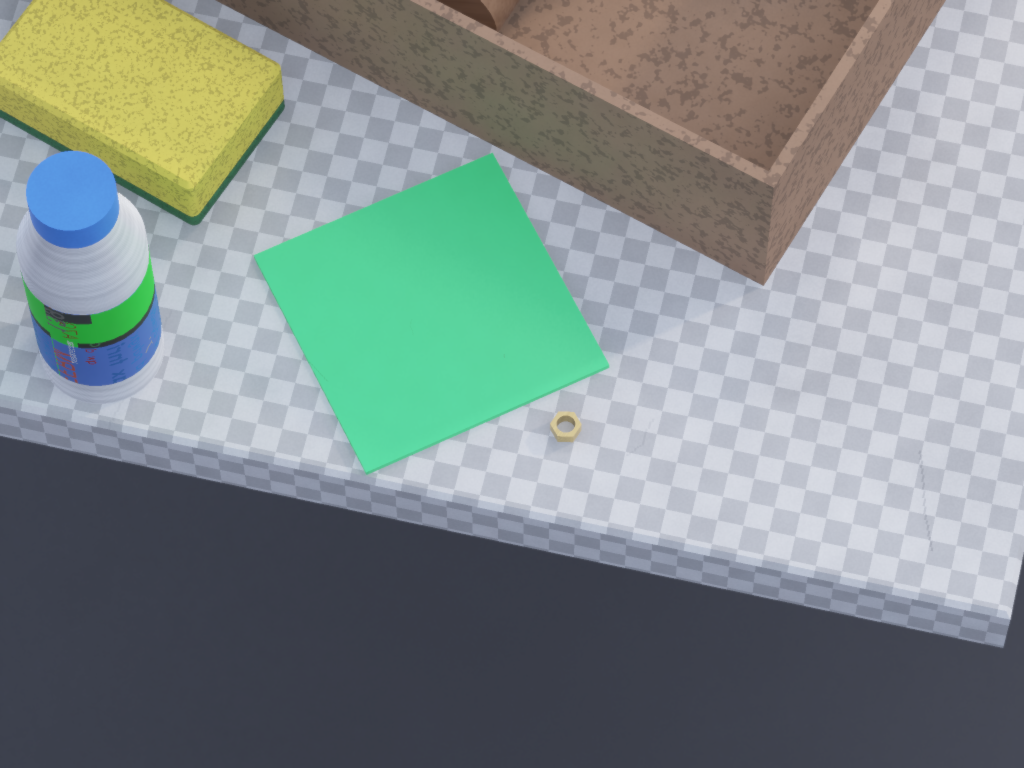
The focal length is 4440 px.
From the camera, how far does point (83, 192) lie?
1.47 m

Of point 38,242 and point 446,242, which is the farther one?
point 446,242

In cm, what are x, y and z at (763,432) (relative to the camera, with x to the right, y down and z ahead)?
(8.9, 1.7, 156.6)

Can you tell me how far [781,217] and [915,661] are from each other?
0.80 metres

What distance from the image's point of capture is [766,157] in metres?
1.61

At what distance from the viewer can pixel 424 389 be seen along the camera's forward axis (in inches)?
61.84

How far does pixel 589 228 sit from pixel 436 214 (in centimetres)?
5.5

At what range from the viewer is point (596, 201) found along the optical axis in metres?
1.61

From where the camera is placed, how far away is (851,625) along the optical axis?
2.33 meters

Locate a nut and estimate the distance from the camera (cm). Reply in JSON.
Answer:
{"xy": [565, 418], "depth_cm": 156.5}

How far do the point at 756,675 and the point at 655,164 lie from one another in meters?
0.80

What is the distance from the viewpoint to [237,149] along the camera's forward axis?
1597 millimetres

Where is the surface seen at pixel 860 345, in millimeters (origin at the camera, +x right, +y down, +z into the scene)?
(124, -14, 1580)

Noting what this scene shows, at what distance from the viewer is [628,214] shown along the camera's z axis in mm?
1602

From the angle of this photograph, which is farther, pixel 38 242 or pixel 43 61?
pixel 43 61

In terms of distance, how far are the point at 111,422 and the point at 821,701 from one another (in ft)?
2.69

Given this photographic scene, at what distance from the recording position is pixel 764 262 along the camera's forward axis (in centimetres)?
157.4
